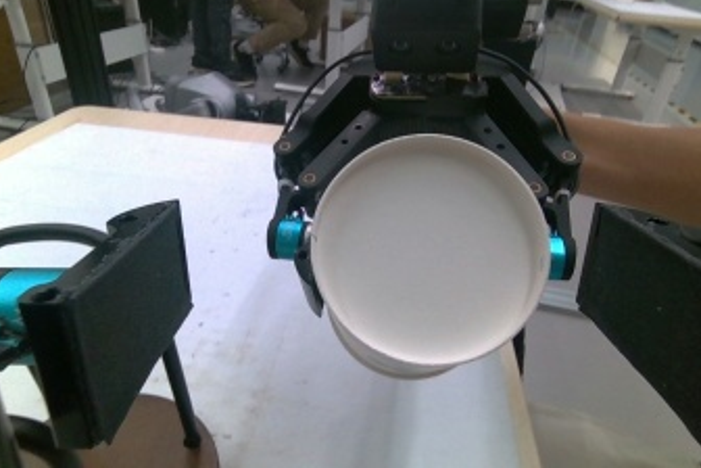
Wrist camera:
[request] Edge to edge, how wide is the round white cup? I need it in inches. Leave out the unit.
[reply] 2.3
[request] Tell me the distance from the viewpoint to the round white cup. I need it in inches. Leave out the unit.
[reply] 4.9
